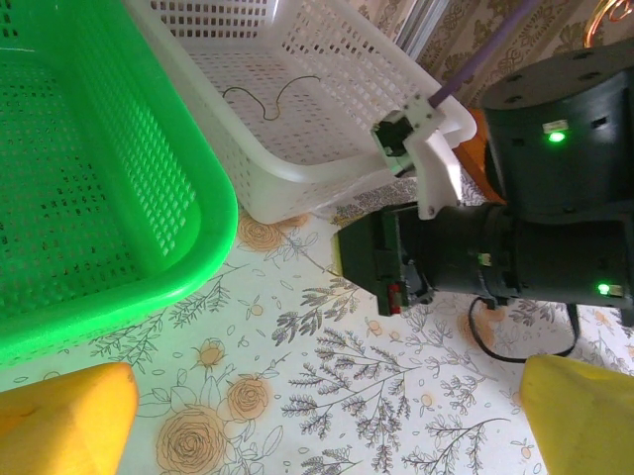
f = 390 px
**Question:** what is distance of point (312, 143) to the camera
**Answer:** about 43.5 cm

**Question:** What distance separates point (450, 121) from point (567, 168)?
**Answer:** about 25.5 cm

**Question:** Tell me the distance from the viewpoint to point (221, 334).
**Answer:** about 27.2 cm

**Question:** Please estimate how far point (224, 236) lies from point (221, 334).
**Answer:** about 9.8 cm

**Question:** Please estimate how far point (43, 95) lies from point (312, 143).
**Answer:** about 25.9 cm

